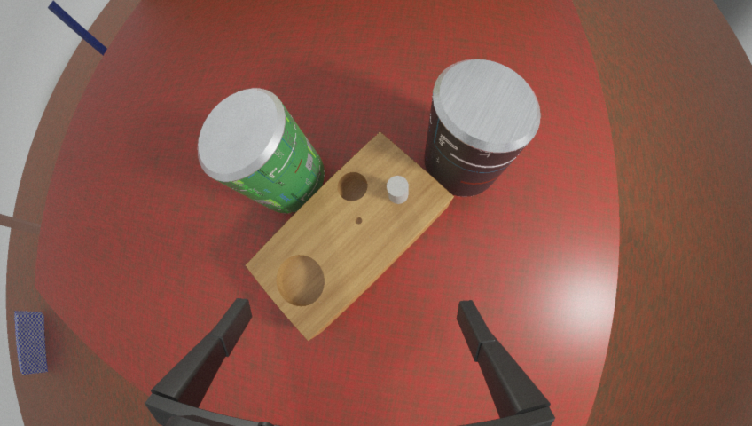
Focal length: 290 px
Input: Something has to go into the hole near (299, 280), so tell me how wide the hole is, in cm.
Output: 4.2 centimeters
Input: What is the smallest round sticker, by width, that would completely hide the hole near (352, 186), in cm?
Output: 2.5 centimeters
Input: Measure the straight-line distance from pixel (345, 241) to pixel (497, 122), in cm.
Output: 14.2 centimeters
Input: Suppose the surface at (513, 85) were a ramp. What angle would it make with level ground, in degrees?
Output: 0°
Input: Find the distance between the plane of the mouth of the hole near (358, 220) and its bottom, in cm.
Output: 0.3 centimeters
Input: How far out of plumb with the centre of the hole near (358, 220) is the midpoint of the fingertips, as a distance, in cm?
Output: 6.2 centimeters
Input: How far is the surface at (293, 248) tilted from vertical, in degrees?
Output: 90°
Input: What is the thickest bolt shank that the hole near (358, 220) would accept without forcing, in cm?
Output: 0.6 centimeters
